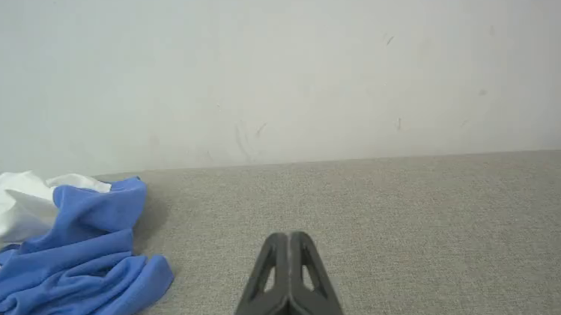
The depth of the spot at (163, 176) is 0.468 metres.
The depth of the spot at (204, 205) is 0.396 metres.
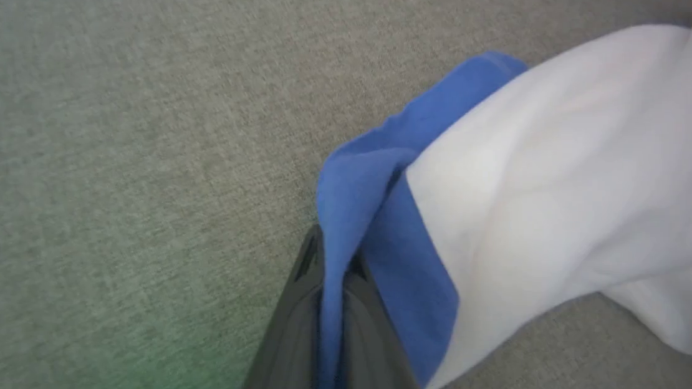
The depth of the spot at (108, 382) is 0.082 metres.
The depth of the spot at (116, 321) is 0.087 metres.
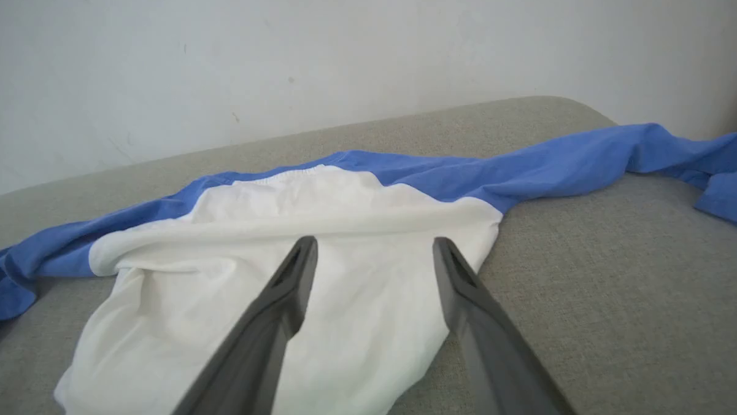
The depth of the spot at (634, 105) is 0.564 metres.
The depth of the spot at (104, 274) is 0.259 metres.
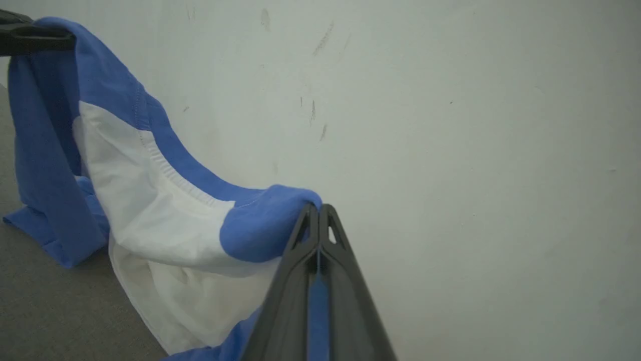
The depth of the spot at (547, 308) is 0.186 metres.
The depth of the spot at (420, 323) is 0.221 metres.
